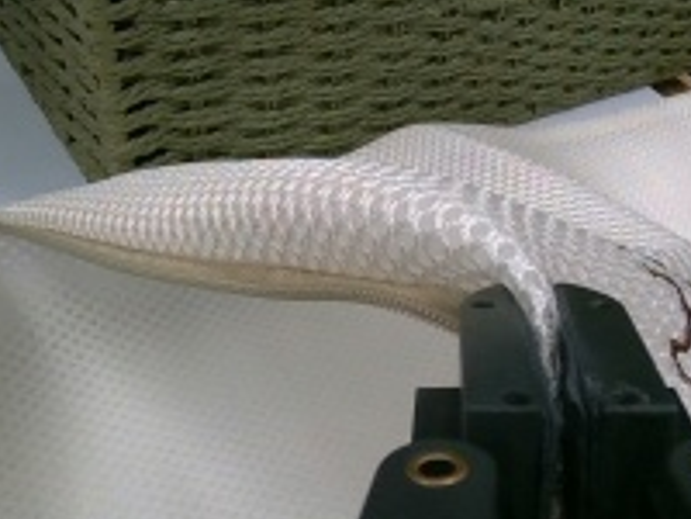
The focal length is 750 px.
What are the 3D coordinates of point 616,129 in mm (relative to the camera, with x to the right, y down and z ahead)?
(141, -68, 376)

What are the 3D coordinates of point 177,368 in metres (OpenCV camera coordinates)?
(-0.050, 0.034, 0.243)

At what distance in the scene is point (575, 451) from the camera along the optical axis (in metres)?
0.078

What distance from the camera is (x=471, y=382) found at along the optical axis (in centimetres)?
8.0

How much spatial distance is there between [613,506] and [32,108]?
33.2 centimetres

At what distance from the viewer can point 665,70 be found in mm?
421

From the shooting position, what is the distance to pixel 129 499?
0.222 meters

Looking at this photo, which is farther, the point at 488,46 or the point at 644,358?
the point at 488,46

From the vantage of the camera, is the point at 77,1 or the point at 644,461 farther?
the point at 77,1

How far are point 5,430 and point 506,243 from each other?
17.0 cm

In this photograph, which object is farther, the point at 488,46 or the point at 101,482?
the point at 488,46

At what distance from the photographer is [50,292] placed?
0.243 meters

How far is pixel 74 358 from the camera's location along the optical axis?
23.9 cm

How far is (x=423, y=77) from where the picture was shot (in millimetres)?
322

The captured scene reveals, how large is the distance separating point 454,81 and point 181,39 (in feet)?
0.418

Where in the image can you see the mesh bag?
[260, 226]

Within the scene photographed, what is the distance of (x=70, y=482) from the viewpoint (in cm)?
22.3

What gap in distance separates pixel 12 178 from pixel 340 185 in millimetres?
218
